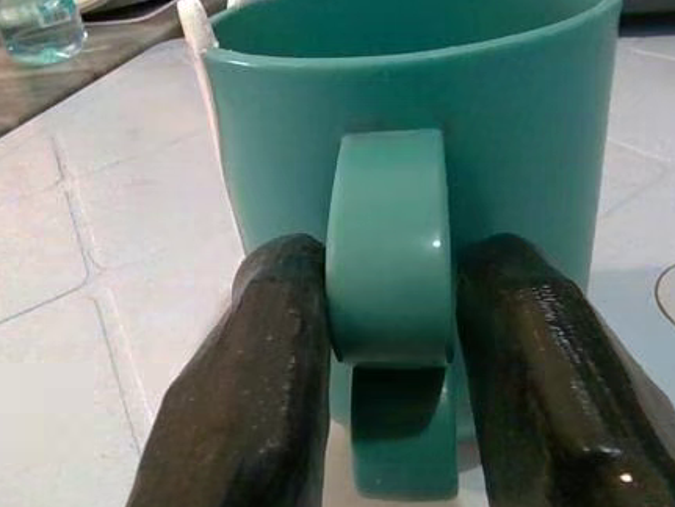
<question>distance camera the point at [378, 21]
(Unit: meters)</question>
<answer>I'd say 0.166 m.</answer>
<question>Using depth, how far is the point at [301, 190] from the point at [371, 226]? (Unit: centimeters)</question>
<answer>They're about 3.0 cm apart.</answer>
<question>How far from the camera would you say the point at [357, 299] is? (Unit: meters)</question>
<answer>Somewhere near 0.080 m.</answer>
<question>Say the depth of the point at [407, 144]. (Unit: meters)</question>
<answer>It's roughly 0.092 m from the lens.</answer>
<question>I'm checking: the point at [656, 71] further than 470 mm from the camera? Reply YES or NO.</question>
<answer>NO</answer>
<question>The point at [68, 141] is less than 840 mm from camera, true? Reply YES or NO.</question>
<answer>YES</answer>
